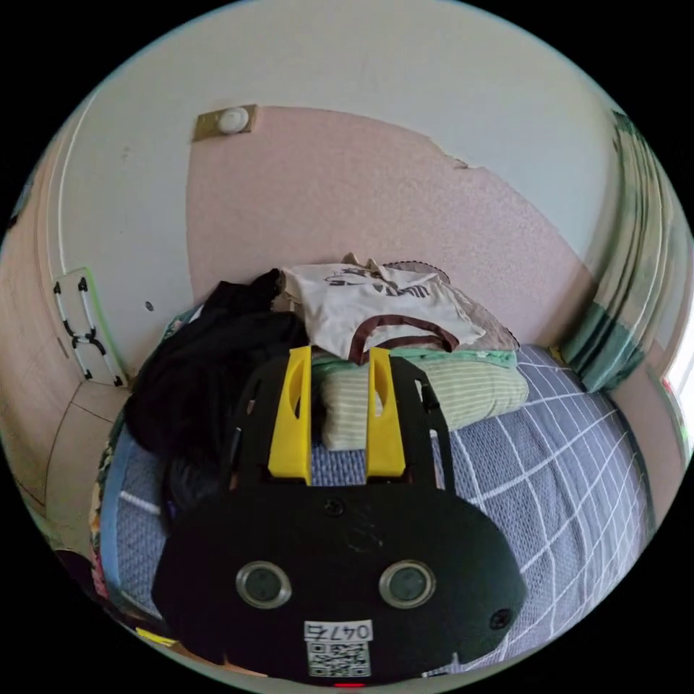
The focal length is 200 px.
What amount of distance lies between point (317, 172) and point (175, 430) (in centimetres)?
52.5

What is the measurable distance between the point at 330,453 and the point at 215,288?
47.2cm

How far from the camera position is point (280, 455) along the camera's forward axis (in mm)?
62

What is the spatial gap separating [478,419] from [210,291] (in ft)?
2.338

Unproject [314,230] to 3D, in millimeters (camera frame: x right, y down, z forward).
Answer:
(-84, -281, 424)

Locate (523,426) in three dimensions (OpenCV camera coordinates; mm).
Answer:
(430, 188, 366)

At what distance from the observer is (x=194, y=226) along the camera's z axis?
1.156ft

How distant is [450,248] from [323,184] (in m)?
0.369

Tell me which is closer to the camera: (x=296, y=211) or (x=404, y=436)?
(x=404, y=436)

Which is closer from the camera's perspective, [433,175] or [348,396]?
[348,396]

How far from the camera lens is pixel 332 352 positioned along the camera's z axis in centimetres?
24.2

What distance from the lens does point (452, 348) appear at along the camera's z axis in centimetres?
28.8

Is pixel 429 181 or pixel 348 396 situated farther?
pixel 429 181

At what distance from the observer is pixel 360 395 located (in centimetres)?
24.2

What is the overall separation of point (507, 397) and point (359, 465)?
12.76 inches

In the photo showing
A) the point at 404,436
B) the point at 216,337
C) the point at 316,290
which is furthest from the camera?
the point at 316,290

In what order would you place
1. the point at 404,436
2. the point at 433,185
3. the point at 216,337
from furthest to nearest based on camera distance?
the point at 433,185 → the point at 216,337 → the point at 404,436

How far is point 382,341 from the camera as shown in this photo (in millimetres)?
278

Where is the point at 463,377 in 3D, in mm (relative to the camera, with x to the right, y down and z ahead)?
(188, 45, 299)

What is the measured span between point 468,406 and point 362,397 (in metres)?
0.196

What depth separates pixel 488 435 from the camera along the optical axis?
1.099 ft

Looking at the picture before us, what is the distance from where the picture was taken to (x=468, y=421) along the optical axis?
1.036ft

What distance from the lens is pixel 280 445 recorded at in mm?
64
